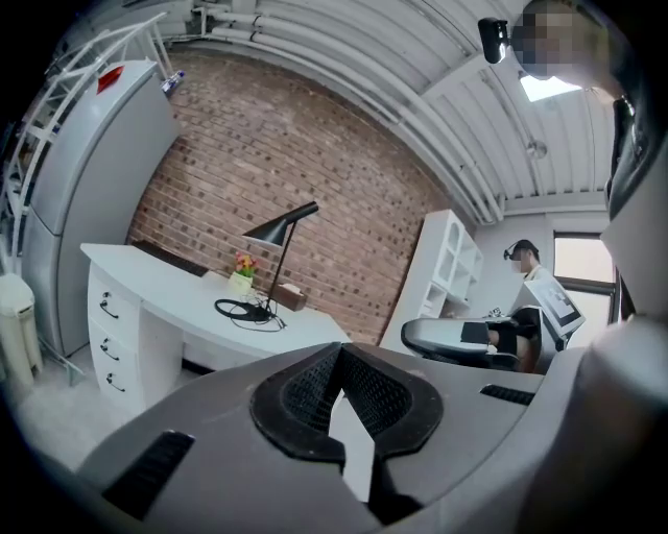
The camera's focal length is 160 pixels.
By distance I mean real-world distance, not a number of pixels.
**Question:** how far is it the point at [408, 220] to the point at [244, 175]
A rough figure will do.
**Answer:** 136cm.

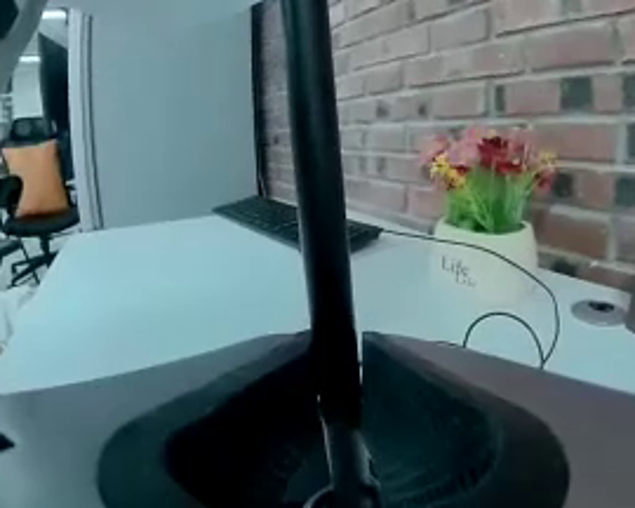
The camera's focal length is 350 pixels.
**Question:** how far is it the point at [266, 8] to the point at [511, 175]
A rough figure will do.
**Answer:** 102cm.

